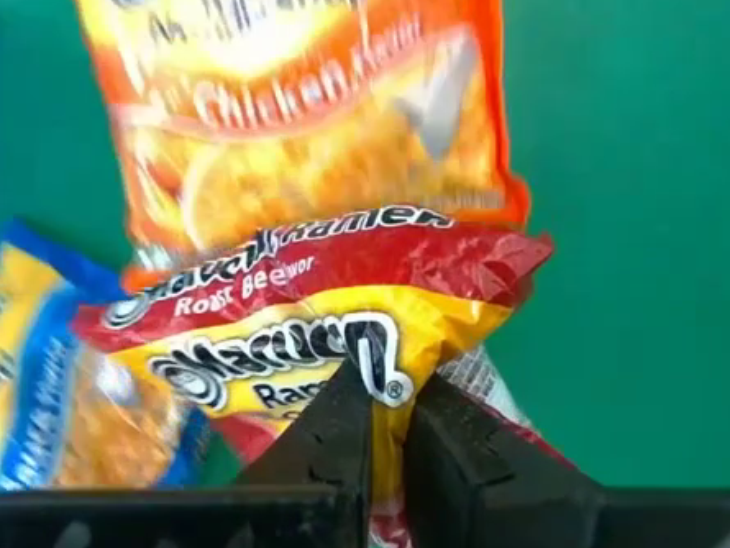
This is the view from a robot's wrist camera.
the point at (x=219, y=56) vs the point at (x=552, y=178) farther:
the point at (x=552, y=178)
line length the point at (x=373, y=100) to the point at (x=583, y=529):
13.9cm
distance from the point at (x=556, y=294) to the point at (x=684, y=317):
4.5cm
